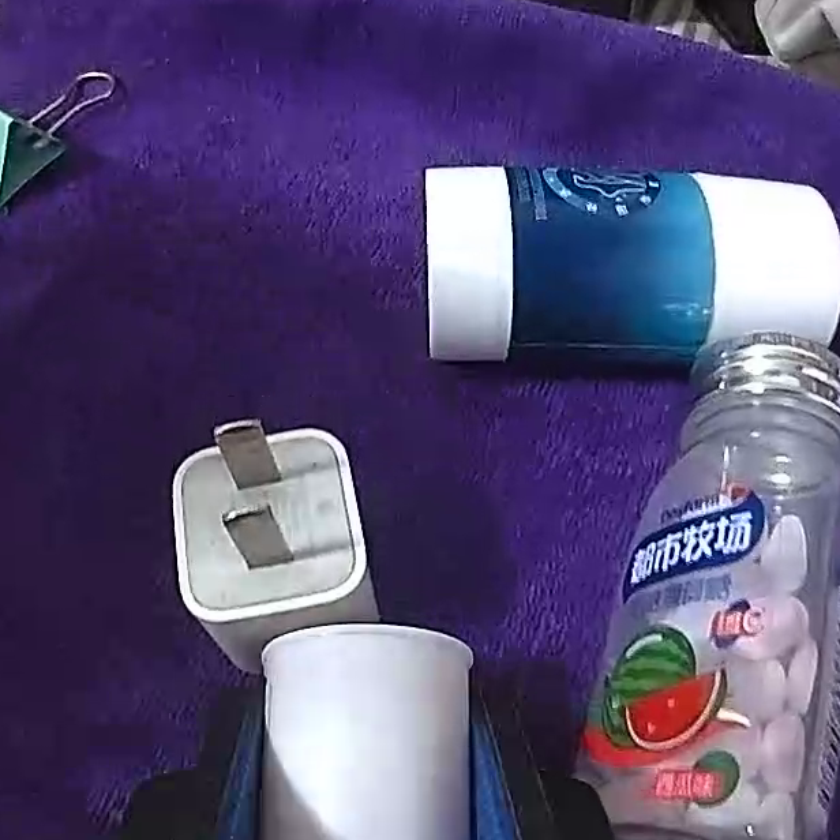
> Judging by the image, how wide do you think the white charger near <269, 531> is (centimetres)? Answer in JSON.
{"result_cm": 2.6}
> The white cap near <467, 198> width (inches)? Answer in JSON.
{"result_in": 0.6}
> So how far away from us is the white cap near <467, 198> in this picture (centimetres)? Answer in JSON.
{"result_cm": 13.3}
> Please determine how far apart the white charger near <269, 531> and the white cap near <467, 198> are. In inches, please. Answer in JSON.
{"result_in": 2.6}
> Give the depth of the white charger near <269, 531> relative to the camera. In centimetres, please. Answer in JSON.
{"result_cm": 11.4}
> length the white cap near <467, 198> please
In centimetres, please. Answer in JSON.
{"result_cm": 3.4}
